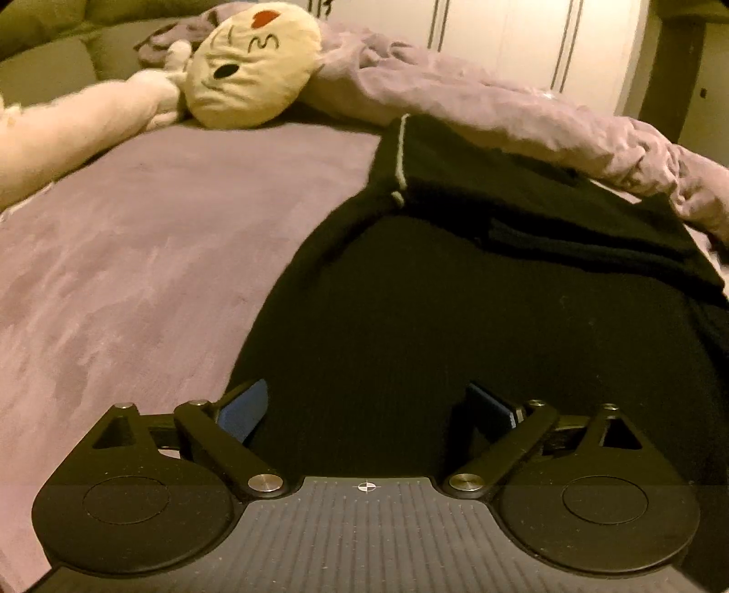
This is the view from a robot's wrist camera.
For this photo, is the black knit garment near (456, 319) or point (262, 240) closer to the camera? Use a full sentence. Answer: Of the black knit garment near (456, 319) and point (262, 240), nearest the camera position is the black knit garment near (456, 319).
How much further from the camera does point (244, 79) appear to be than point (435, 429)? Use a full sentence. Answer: The front-to-back separation from point (435, 429) back to point (244, 79) is 30.1 cm.
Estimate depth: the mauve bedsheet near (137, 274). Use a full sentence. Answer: The estimated depth of the mauve bedsheet near (137, 274) from the camera is 20.9 cm.
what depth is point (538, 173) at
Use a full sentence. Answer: Measured from the camera, point (538, 173) is 41.7 cm away.
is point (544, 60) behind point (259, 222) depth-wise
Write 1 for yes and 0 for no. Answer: 1
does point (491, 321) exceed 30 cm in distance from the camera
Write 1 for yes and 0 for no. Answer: 0
